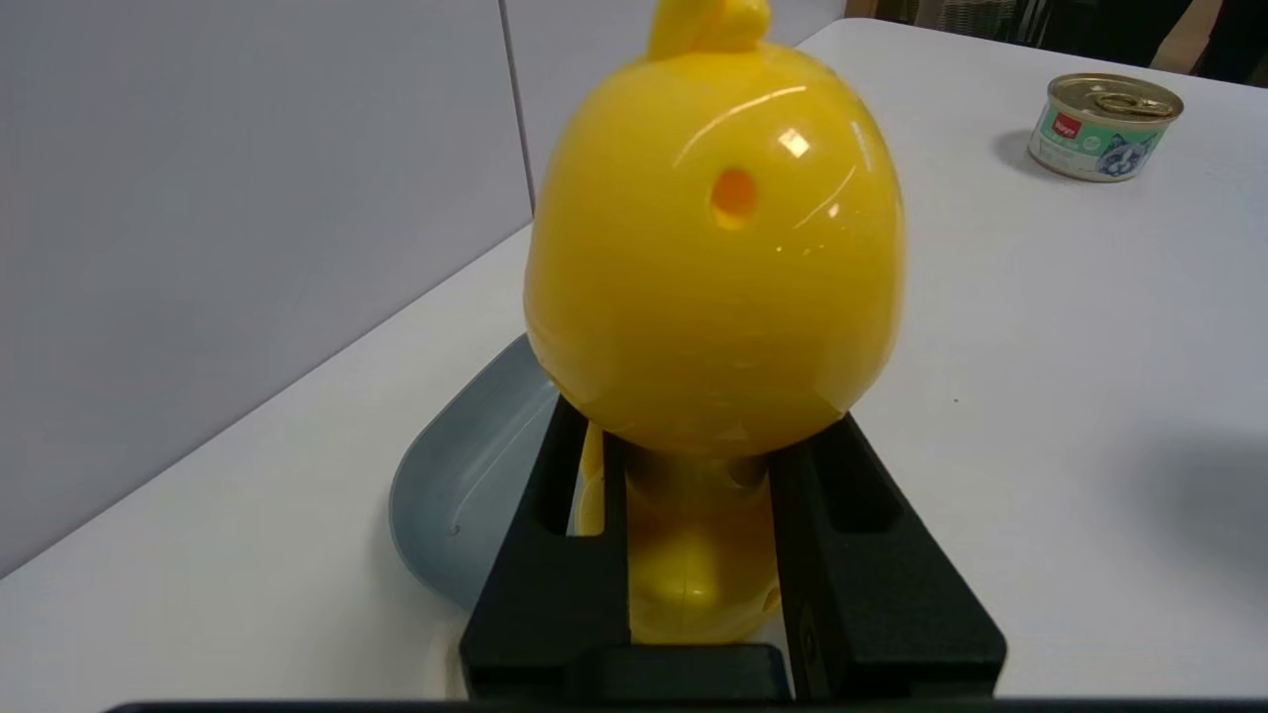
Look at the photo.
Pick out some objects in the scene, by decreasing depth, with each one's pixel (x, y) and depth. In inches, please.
tin can: [1092, 127], 13.4 in
gray plastic tray: [457, 490], 8.7 in

